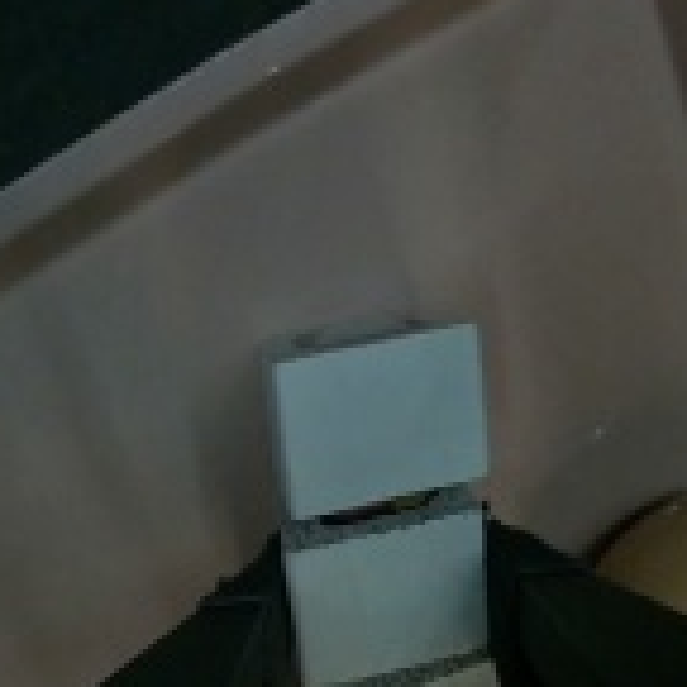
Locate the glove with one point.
This image doesn't seem to have a glove in it.

Does this frame include the pink tray?
Yes

